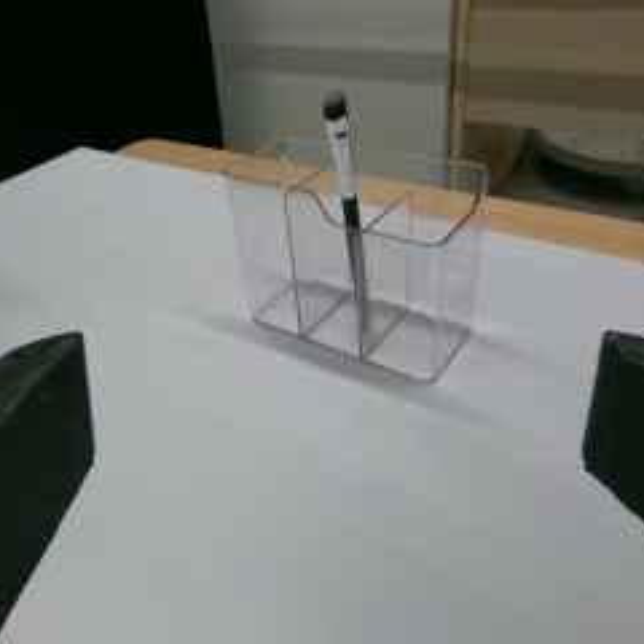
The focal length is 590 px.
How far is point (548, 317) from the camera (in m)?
0.346
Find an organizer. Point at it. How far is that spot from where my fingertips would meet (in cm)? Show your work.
Where the fingertips would meet: pixel (331, 355), depth ~ 11.2 cm
Organizer: pixel (377, 301), depth ~ 29.9 cm
Ahead = object depth - fingertip depth = 29.9 - 11.2 = 18.7 cm
Right of the fingertips ~ 3.8 cm
Down from the fingertips ~ -1.7 cm
Distance = sqrt(ahead**2 + right**2 + down**2) = sqrt(18.7**2 + 3.8**2 + (-1.7)**2) = 19.2 cm
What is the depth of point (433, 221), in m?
0.314
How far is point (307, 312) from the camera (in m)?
0.337
